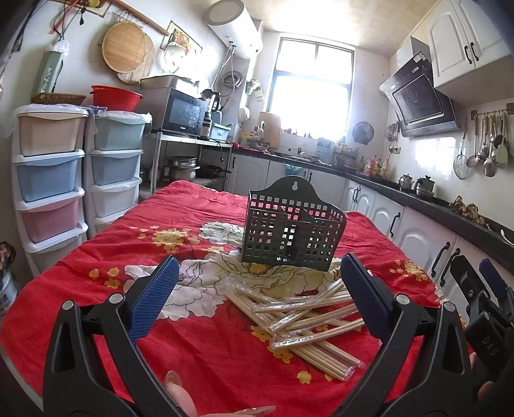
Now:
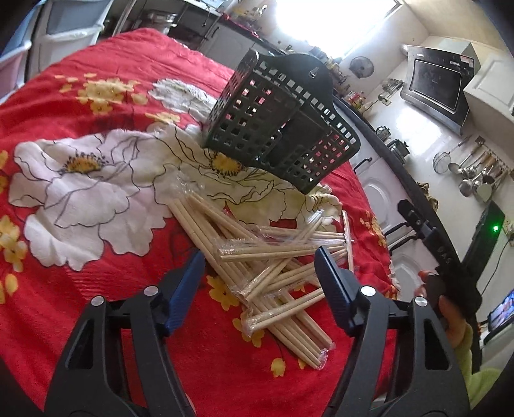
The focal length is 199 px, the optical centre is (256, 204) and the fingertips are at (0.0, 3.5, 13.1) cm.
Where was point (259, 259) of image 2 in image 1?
[282, 311]
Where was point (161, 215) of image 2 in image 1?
[221, 299]
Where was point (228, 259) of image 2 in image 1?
[258, 311]
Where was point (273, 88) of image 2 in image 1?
[269, 211]
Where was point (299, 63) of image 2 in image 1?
[282, 185]
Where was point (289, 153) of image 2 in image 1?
[299, 248]
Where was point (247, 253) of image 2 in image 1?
[272, 307]
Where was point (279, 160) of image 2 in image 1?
[295, 255]
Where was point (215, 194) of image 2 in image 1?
[253, 286]
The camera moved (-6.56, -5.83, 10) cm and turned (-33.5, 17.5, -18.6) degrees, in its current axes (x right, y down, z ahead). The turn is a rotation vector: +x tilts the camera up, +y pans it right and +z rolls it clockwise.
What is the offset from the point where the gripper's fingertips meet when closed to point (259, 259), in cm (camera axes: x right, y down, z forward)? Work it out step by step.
Match in image 1: (282, 311)
Lens distortion: too large to triangulate
Depth ≈ 14.8 cm
Right of the camera = (x - centre x) * depth / focal length = (259 - 256) * 14.8 / 199 = 0.2 cm
Down from the camera = (y - centre y) * depth / focal length = (259 - 204) * 14.8 / 199 = 4.1 cm
Offset = (right, down, depth) - fingertips = (0.2, 4.1, 14.8) - (0.0, 3.5, 13.1) = (0.2, 0.6, 1.7) cm
Would closing now pinch that exact spot? maybe
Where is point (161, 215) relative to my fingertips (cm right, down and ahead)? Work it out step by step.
Match in image 1: (221, 299)
Lens distortion: too large to triangulate
Depth ≈ 13.8 cm
Right of the camera ≈ -7.2 cm
Down from the camera ≈ 0.8 cm
Offset = (right, down, depth) - fingertips = (-7.2, 0.8, 13.8) - (0.0, 3.5, 13.1) = (-7.2, -2.7, 0.7) cm
Would closing now pinch that exact spot? no
